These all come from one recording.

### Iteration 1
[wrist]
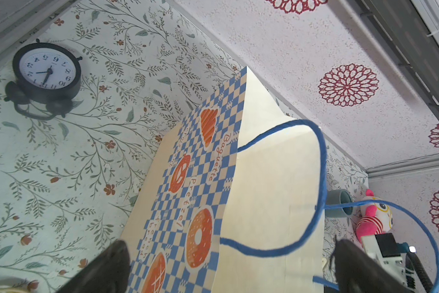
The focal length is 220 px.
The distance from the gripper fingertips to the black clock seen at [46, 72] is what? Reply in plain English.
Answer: The straight-line distance between the gripper tips and the black clock seen at [46, 72] is 16.4 in.

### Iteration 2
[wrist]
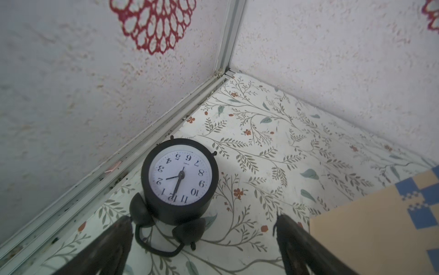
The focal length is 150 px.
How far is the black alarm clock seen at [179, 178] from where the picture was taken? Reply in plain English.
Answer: Seen from the camera, the black alarm clock seen at [179, 178] lies at a depth of 6.8 in.
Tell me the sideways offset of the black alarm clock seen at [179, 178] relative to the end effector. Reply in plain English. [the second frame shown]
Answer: Measured sideways from the fingers, the position of the black alarm clock seen at [179, 178] is 1.1 in left.
